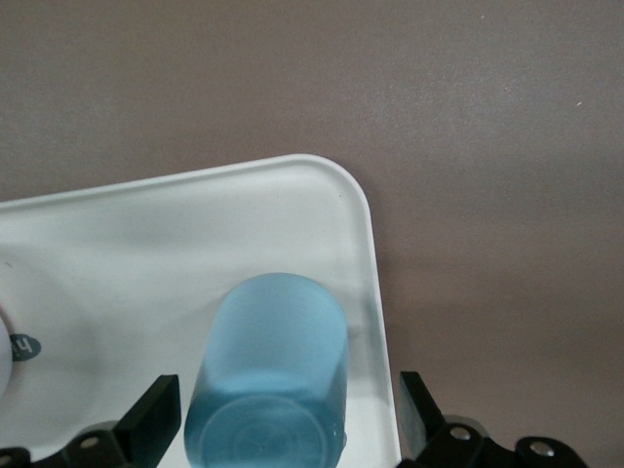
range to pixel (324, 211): 0.194 m
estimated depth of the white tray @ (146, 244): 0.195 m
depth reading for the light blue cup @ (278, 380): 0.122 m
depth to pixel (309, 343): 0.147 m
